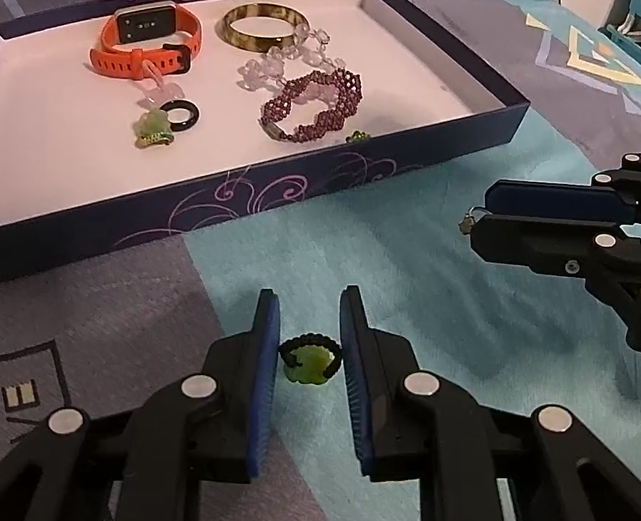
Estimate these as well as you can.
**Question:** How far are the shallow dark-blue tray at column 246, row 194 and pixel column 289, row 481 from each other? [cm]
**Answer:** 11.0

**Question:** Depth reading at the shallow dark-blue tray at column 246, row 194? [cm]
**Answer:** 17.4

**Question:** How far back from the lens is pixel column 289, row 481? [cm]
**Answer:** 13.2

